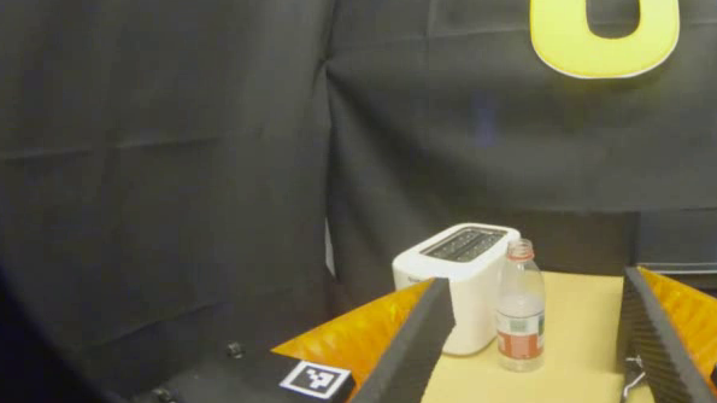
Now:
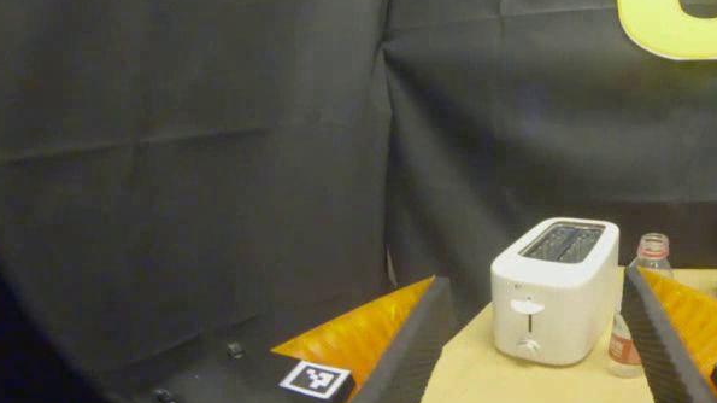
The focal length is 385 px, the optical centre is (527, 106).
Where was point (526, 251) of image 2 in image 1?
[428, 251]
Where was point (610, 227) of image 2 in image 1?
[511, 232]
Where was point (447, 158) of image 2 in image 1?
[381, 168]
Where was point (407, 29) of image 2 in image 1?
[346, 48]
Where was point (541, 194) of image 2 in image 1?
[462, 202]
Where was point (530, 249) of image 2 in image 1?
[434, 249]
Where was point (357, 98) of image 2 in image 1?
[299, 112]
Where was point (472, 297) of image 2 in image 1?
hidden
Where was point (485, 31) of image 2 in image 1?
[412, 51]
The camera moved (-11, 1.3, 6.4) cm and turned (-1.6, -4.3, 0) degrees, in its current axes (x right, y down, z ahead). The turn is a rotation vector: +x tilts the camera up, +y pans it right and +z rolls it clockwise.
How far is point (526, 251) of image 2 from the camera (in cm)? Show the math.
Match in image 1: (428, 251)
Lens distortion: too large to triangulate
Depth ≈ 46.2 cm
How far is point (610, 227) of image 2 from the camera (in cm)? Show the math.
Match in image 1: (511, 232)
Lens distortion: too large to triangulate
Depth ≈ 55.5 cm
